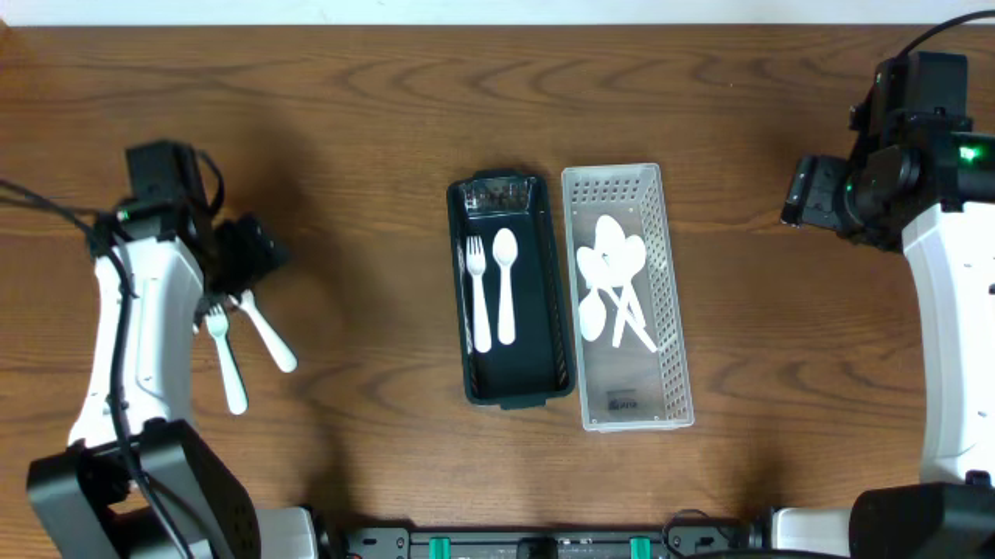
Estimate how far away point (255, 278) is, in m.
0.75
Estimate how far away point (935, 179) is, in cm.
45.9
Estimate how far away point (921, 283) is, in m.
0.48
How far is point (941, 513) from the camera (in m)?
0.39
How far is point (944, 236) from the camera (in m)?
0.45
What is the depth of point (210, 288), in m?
0.69
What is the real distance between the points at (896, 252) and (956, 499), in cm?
32.6
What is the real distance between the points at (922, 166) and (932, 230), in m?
0.04
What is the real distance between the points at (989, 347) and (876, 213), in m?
0.17
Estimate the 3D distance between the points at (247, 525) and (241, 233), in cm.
35.7
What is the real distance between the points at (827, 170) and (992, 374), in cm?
28.0
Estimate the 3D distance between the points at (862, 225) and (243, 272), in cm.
59.6
